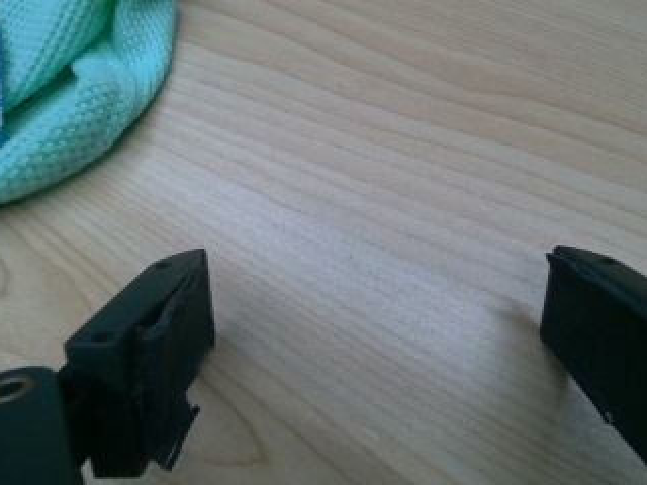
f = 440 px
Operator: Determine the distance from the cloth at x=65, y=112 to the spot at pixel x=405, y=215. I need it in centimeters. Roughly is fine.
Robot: 10 cm
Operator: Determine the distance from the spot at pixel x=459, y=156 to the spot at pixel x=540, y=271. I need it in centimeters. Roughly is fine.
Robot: 4 cm
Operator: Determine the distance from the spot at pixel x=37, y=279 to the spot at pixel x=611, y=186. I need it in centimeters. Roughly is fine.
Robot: 15 cm
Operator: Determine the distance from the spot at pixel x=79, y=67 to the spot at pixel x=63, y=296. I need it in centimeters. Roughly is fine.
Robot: 7 cm
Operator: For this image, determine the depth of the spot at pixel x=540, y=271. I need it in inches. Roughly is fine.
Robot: 4 in
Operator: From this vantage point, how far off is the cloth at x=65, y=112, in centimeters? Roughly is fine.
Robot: 13 cm
